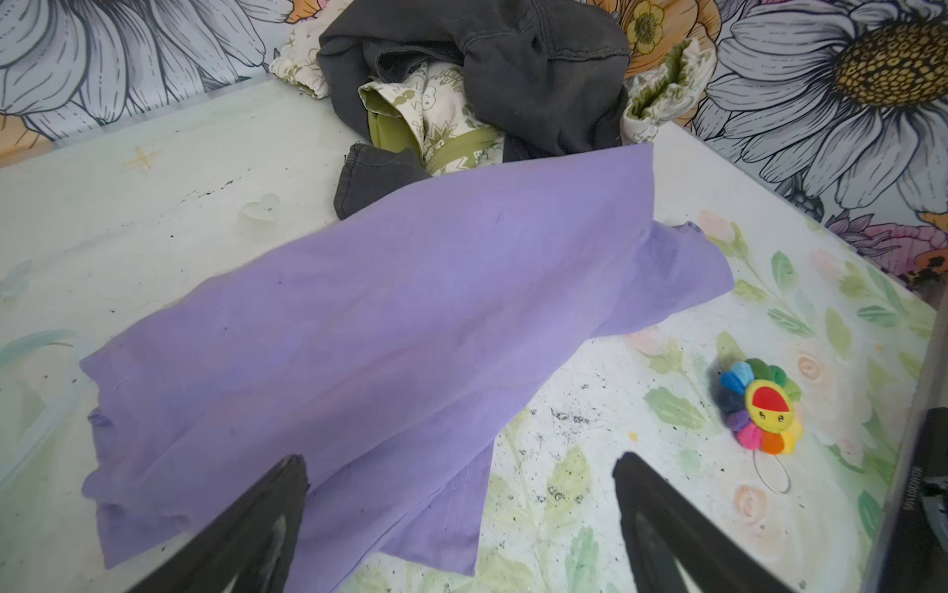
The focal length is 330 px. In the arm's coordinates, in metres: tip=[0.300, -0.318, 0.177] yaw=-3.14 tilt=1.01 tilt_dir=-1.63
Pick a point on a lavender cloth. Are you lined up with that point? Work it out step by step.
Lavender cloth: pixel (370, 349)
Spot straight below the gripper: (434, 492)
Gap right in the image ≈ -0.048 m
Gap up in the image ≈ 0.076 m
Image right, in the arm's axes = (cos(yaw), sin(yaw)) = (cos(-3.14), sin(-3.14)) = (-1.000, -0.002)
Image up, in the arm's axes = (-sin(yaw), cos(yaw)) = (0.002, -1.000)
Move = gap right × image right + gap up × image up = -0.048 × (-1.000, -0.002) + 0.076 × (0.002, -1.000) = (0.048, -0.076) m
Target = tip + move = (0.300, -0.318) + (0.048, -0.076) = (0.348, -0.394) m
Distance to move = √(0.048² + (-0.076)²) = 0.090 m
Lined up (within 0.02 m)? 0.090 ≥ 0.02, so no
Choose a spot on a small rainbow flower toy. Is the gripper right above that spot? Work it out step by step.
Small rainbow flower toy: pixel (765, 425)
Spot straight below the gripper: (434, 492)
Gap right in the image ≈ 0.268 m
Gap up in the image ≈ 0.044 m
Image right, in the arm's axes = (cos(yaw), sin(yaw)) = (cos(-3.14), sin(-3.14)) = (-1.000, -0.002)
Image up, in the arm's axes = (-sin(yaw), cos(yaw)) = (0.002, -1.000)
Move = gap right × image right + gap up × image up = 0.268 × (-1.000, -0.002) + 0.044 × (0.002, -1.000) = (-0.268, -0.045) m
Target = tip + move = (0.300, -0.318) + (-0.268, -0.045) = (0.032, -0.363) m
Distance to move = √((-0.268)² + (-0.045)²) = 0.272 m
Lined up (within 0.02 m)? 0.272 ≥ 0.02, so no
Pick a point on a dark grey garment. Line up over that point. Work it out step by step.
Dark grey garment: pixel (380, 171)
Spot straight below the gripper: (434, 492)
Gap right in the image ≈ -0.058 m
Gap up in the image ≈ 0.221 m
Image right, in the arm's axes = (cos(yaw), sin(yaw)) = (cos(-3.14), sin(-3.14)) = (-1.000, -0.002)
Image up, in the arm's axes = (-sin(yaw), cos(yaw)) = (0.002, -1.000)
Move = gap right × image right + gap up × image up = -0.058 × (-1.000, -0.002) + 0.221 × (0.002, -1.000) = (0.058, -0.221) m
Target = tip + move = (0.300, -0.318) + (0.058, -0.221) = (0.358, -0.539) m
Distance to move = √(0.058² + (-0.221)²) = 0.228 m
Lined up to begin with (within 0.02 m)? 0.228 ≥ 0.02, so no
